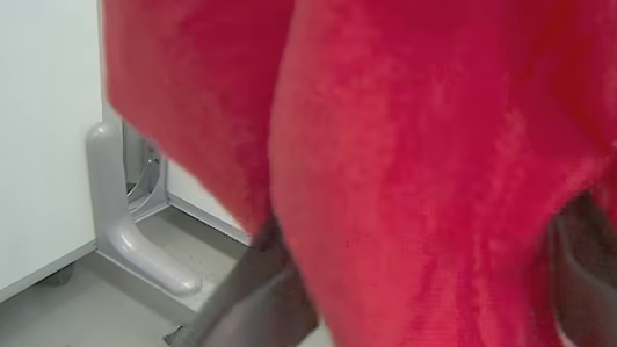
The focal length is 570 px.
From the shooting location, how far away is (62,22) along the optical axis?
640 mm

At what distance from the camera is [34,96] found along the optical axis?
25.81 inches

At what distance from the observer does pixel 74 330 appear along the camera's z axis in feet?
2.666

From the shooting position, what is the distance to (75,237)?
0.796 meters

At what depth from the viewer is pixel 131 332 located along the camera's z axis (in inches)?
32.04

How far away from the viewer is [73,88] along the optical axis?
2.262 ft

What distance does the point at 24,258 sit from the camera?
744 mm
